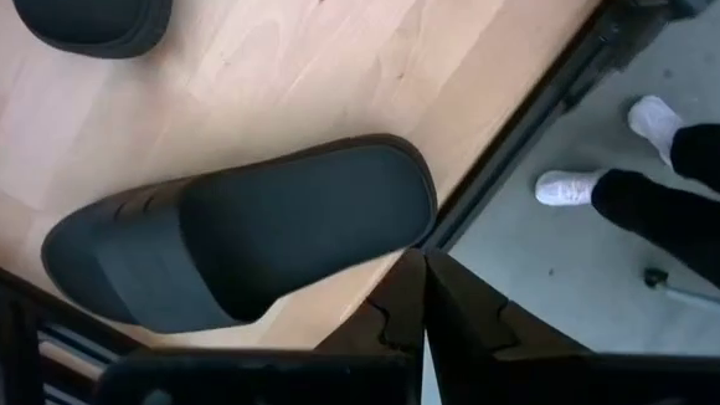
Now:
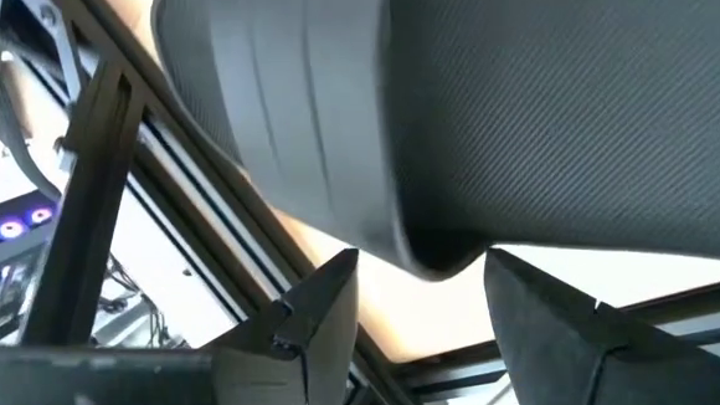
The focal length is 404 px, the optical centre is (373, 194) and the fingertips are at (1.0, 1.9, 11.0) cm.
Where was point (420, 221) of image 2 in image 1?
[233, 301]
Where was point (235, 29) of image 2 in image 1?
[112, 247]
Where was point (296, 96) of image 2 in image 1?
[154, 267]
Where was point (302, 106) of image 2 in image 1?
[157, 270]
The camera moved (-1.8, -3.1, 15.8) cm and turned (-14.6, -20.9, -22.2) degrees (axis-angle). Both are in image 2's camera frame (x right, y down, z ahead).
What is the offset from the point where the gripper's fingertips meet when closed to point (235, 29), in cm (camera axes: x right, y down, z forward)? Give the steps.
In image 1: (112, 247)
Lens distortion: too large to triangulate
Estimated depth ≈ 11.2 cm
Right of the camera = (x - centre x) * depth / focal length = (235 - 373) * 11.2 / 404 = -3.8 cm
Down from the camera = (y - centre y) * depth / focal length = (29 - 194) * 11.2 / 404 = -4.6 cm
From the fingertips = (right, down, depth) - fingertips = (-3.8, -4.6, 11.2) - (1.0, 1.9, 11.0) = (-4.8, -6.5, 0.2) cm
If I closed now, would that point be between the fingertips? no
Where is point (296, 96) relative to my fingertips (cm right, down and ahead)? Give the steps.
In image 1: (154, 267)
Lens distortion: small, but there's too little parallax to triangulate reliably
Estimated depth ≈ 10.4 cm
Right of the camera = (x - centre x) * depth / focal length = (296 - 373) * 10.4 / 404 = -2.0 cm
Down from the camera = (y - centre y) * depth / focal length = (96 - 194) * 10.4 / 404 = -2.5 cm
From the fingertips = (right, down, depth) - fingertips = (-2.0, -2.5, 10.4) - (1.0, 1.9, 11.0) = (-3.0, -4.4, -0.6) cm
If I closed now, would that point be between the fingertips? no
